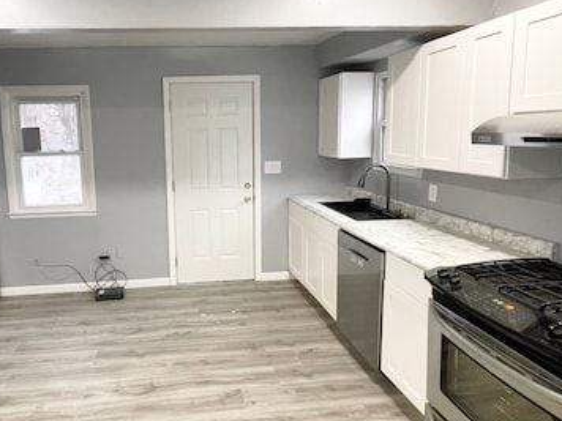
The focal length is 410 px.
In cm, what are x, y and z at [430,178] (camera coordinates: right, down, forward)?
(105, -25, 331)

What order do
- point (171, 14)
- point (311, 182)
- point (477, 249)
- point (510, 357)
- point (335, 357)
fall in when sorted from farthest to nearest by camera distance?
point (311, 182)
point (335, 357)
point (477, 249)
point (171, 14)
point (510, 357)

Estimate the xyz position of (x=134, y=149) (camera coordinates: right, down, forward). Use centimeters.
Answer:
(-150, -63, 390)

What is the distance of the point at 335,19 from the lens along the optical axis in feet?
7.80

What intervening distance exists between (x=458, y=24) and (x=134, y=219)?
315cm

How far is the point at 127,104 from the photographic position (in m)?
3.79

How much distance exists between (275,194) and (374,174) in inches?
39.7

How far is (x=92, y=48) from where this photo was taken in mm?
3561

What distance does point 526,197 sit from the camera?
8.33ft

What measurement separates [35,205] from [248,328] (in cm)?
241

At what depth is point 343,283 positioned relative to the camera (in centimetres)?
317

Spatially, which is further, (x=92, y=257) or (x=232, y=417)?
(x=92, y=257)

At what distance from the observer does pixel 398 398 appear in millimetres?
2775

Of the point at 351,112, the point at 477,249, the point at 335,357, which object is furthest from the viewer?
the point at 351,112

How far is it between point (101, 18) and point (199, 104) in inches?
78.6

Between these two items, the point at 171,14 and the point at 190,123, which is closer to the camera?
the point at 171,14

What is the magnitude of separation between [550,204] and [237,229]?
2.69 meters

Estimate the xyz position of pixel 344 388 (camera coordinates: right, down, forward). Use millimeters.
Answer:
(357, 1112, 2814)

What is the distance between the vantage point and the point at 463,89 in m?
2.47

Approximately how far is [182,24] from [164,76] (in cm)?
184

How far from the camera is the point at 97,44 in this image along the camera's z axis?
3489 mm

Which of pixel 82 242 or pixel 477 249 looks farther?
pixel 82 242

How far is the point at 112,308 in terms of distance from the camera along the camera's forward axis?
3.68 meters
